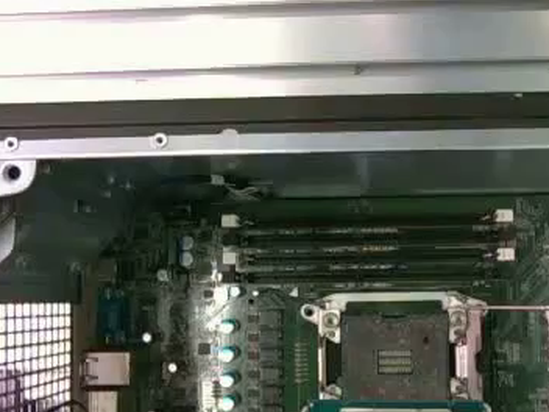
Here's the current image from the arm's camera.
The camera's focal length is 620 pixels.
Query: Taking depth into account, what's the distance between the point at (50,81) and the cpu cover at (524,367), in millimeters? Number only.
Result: 328
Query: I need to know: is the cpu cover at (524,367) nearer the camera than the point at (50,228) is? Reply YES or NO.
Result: NO
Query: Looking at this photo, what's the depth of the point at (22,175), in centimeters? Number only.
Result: 21.9
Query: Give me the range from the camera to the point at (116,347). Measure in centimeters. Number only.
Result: 34.0
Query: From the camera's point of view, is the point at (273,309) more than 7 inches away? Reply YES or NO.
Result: YES
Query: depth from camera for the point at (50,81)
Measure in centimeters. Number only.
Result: 40.4
